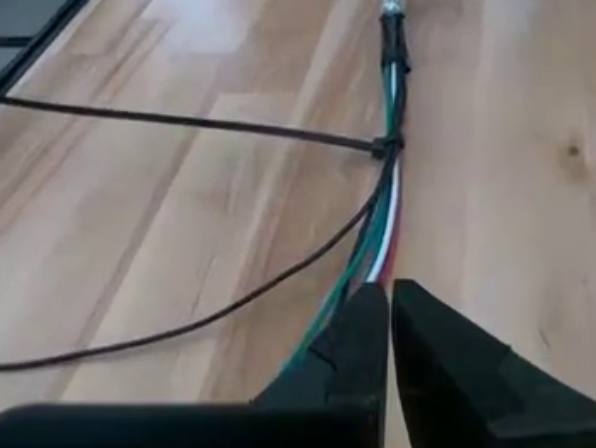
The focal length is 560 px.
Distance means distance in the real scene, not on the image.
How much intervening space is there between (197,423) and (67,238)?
0.234 meters

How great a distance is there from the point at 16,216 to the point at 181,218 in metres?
0.085

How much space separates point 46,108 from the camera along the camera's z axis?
31.8cm

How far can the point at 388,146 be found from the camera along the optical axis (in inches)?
9.20

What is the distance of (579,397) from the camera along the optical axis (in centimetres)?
6.0

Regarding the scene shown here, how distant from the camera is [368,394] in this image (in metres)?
0.062

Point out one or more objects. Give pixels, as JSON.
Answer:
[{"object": "thin multicoloured cables", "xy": [378, 226]}]

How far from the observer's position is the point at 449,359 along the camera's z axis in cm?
7.1

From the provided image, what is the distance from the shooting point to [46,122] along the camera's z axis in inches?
12.20

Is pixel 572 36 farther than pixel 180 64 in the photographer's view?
No

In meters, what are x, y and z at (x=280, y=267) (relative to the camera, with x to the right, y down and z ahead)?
(-0.006, 0.016, 0.214)

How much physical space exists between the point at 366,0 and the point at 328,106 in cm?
9.6

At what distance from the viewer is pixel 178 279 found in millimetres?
221

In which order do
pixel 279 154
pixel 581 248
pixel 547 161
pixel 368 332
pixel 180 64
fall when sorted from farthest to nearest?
pixel 180 64
pixel 279 154
pixel 547 161
pixel 581 248
pixel 368 332

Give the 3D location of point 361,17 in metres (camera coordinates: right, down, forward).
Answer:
(0.036, -0.118, 0.311)

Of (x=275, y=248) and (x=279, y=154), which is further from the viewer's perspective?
(x=279, y=154)

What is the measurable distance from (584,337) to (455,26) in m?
0.184

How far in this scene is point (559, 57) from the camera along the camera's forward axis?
0.833 ft
